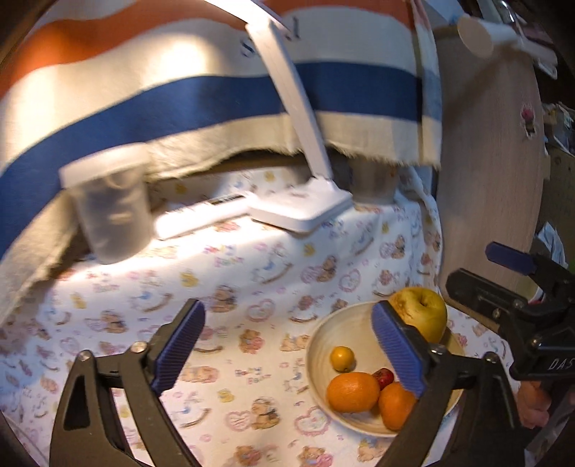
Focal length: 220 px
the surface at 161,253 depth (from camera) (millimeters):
189
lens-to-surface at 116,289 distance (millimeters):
163
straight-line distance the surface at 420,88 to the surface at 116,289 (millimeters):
397
